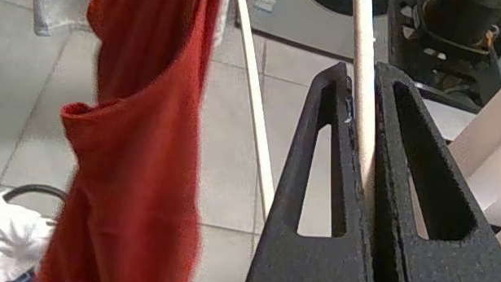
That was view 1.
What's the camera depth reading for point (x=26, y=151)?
Depth: 143 centimeters.
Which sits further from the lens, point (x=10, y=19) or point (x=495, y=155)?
It would be point (x=10, y=19).
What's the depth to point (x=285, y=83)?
Approximately 173 centimeters.
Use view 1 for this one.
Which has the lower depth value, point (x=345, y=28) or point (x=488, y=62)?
Should be point (x=488, y=62).
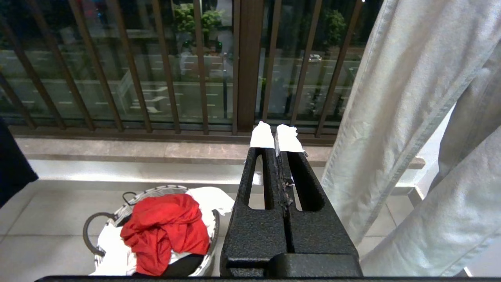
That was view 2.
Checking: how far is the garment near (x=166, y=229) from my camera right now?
Close to 71 centimeters.
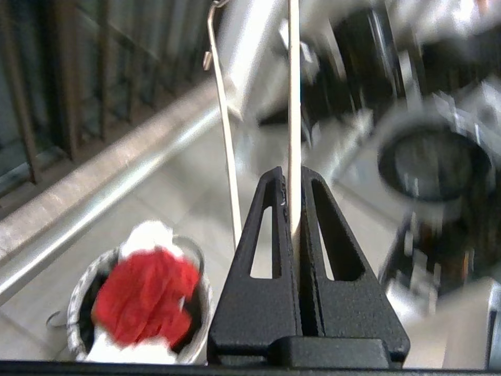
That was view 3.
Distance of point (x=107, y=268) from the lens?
Looks like 96 centimeters.
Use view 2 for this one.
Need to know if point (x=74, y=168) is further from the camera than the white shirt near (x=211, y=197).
Yes.
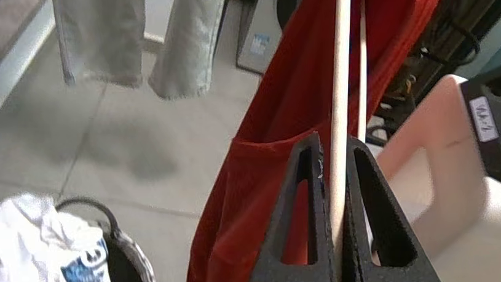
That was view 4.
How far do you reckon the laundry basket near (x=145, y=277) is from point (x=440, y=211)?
Best guess: 77 centimeters.
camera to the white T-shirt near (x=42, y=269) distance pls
83 centimeters or so.
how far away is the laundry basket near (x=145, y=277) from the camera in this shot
90 centimeters.
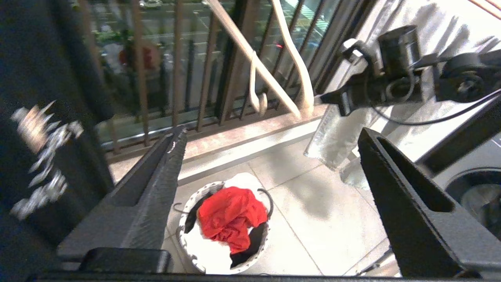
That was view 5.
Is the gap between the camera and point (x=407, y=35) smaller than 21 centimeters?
No.
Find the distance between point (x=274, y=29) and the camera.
The depth is 114 centimeters.
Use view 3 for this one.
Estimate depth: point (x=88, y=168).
118 centimeters.
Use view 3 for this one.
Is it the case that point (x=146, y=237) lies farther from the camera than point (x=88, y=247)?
No.
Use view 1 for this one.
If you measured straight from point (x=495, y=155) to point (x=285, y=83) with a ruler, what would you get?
Just about 136 centimeters.
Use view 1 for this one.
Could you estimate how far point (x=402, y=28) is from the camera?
It's 65 centimeters away.
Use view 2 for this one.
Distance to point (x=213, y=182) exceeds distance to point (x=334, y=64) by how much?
The gap is 25 centimeters.
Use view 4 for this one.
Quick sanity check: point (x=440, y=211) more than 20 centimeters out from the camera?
Yes.
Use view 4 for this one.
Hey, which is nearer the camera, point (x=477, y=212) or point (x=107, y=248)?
Point (x=477, y=212) is nearer the lens.
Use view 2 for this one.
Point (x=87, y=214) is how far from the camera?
The depth is 119 centimeters.
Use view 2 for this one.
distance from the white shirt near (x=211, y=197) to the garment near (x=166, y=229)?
I get 18 centimeters.
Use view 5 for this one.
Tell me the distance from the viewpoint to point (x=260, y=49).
Its depth is about 117 centimeters.
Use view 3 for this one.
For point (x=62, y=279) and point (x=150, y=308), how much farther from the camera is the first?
Around 37 centimeters deeper.
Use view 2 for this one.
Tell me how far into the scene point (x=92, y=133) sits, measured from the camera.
Maybe 116 centimeters.
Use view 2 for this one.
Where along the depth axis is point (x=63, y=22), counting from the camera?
Looks like 88 centimeters.
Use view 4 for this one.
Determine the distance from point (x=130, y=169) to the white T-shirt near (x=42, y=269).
Best guess: 69 centimeters.
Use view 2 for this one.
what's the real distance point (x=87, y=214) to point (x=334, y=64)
Just about 130 centimeters.
